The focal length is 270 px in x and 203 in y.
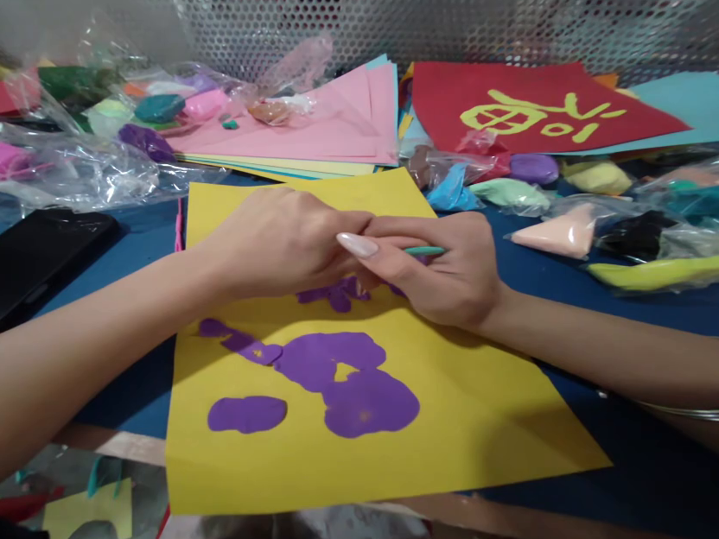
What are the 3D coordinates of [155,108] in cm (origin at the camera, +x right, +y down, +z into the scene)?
(-24.1, -25.6, 28.1)

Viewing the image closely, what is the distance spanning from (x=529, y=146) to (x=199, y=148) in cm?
35.7

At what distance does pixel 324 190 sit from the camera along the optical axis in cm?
26.0

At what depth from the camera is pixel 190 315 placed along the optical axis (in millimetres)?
124

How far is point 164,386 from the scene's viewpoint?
13.4 centimetres

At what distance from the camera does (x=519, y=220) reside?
290 millimetres

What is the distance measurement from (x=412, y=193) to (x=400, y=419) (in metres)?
0.228

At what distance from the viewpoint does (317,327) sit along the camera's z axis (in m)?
0.177

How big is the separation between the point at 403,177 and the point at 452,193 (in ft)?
0.161

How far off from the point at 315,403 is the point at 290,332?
2.08 inches

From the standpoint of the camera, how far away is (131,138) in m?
0.215

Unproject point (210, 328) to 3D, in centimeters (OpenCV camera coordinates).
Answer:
(-9.5, 5.1, 16.0)

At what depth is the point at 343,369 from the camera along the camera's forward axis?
0.162 metres

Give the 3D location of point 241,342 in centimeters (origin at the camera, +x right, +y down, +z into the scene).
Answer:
(-7.4, 6.1, 15.9)

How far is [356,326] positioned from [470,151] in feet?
0.838

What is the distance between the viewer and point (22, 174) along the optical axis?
0.598ft

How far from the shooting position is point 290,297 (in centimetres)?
18.9

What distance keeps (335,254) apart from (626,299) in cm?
22.5
